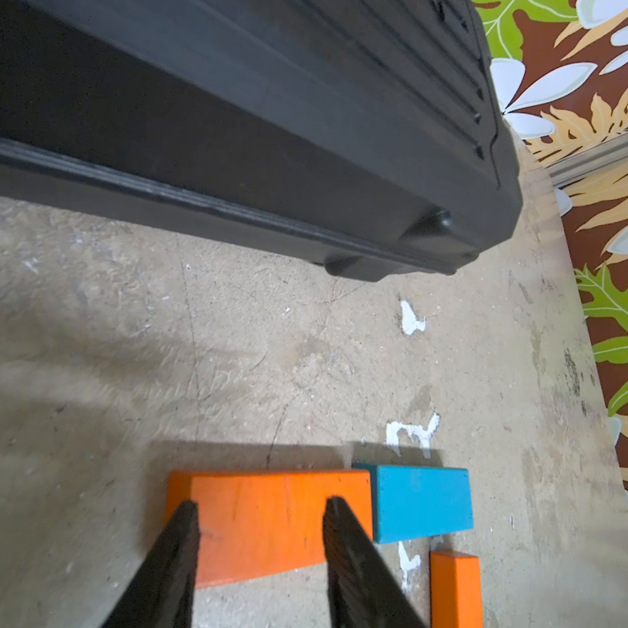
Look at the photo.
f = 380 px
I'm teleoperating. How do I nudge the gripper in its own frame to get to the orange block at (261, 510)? 0.2 centimeters left, then 2.4 centimeters down, then 2.1 centimeters forward
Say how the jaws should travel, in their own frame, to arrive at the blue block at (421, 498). 7.5 centimeters right, then 7.4 centimeters down, then 6.3 centimeters forward
